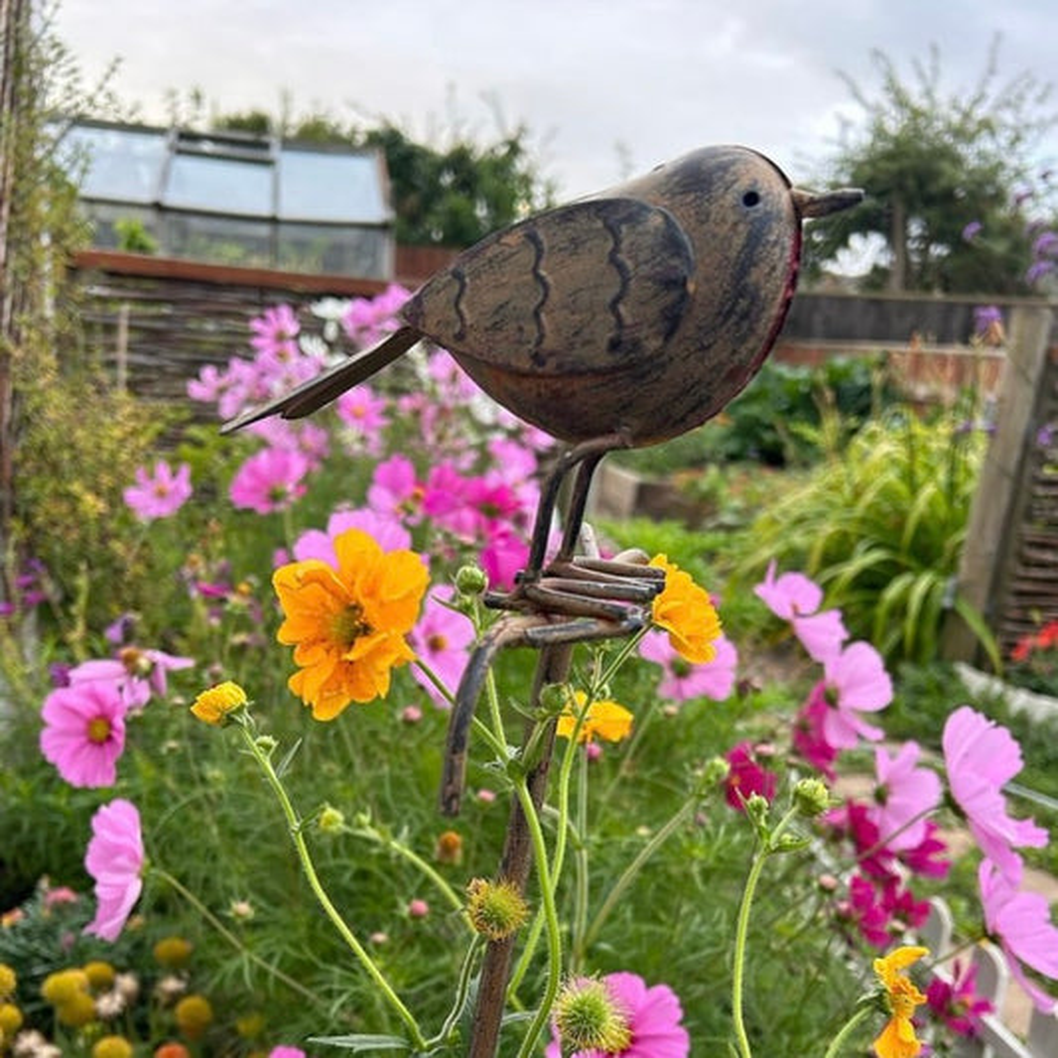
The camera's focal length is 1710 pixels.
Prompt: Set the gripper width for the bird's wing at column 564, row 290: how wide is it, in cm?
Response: 4.8

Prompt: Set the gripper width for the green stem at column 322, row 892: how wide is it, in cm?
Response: 0.3

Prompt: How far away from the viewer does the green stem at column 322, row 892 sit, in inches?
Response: 20.5

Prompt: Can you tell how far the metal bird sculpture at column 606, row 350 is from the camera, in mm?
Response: 497

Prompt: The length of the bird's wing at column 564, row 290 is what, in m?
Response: 0.084

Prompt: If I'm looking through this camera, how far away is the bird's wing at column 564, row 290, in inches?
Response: 19.6

